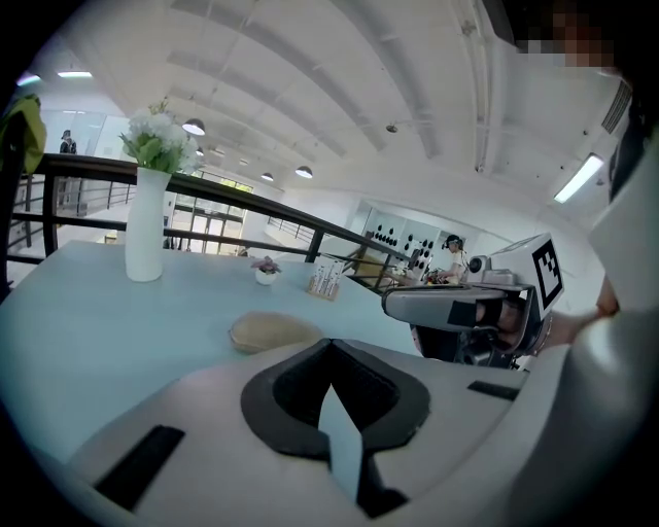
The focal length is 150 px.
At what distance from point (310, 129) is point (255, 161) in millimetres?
2806

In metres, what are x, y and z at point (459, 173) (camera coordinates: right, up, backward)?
(2.837, 1.935, -2.542)

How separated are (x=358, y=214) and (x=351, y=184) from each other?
3.277ft

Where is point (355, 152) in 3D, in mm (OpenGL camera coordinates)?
(763, 3283, -4092)

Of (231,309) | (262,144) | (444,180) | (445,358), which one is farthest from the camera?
(262,144)

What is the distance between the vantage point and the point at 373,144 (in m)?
3.381

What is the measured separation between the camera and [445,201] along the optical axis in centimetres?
278.4

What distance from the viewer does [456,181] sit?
2603mm

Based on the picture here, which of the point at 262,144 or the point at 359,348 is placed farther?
the point at 262,144

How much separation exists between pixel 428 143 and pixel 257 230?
611.7 centimetres

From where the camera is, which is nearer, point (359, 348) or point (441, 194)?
point (359, 348)

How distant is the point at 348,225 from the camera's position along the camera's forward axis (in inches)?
182.00

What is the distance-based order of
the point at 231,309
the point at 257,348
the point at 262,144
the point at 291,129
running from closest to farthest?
the point at 257,348, the point at 231,309, the point at 291,129, the point at 262,144

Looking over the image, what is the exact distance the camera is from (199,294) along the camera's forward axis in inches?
11.18

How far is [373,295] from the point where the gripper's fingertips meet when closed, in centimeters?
69.4

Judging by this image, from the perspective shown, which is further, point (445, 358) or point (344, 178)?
point (344, 178)

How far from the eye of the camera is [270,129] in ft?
11.542

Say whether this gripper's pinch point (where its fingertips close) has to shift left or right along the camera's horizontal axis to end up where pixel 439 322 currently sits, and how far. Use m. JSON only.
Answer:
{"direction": "right", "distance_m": 0.072}

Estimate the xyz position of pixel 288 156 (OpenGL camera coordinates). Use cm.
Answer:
(-146.8, 369.2, -477.3)

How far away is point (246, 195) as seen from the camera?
2.012 ft

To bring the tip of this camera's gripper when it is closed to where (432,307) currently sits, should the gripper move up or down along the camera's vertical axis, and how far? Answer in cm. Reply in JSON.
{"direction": "up", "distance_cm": 1.9}

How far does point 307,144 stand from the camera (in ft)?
13.298

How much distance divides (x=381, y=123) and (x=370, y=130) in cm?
43.4

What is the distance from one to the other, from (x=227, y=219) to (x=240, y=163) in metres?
2.206

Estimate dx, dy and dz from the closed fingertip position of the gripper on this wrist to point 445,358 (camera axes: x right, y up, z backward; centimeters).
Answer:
(11.5, -5.1, -1.7)

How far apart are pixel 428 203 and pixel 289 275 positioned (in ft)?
11.946

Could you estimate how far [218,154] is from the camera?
13.481 ft
